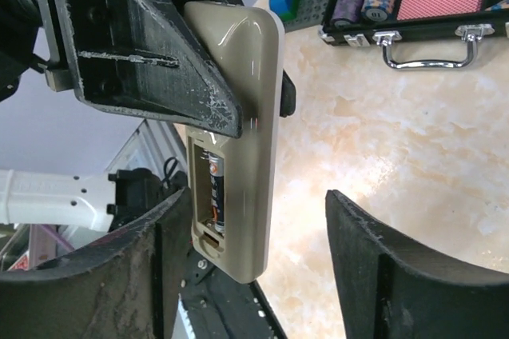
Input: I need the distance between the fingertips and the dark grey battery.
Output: 2.3 centimetres
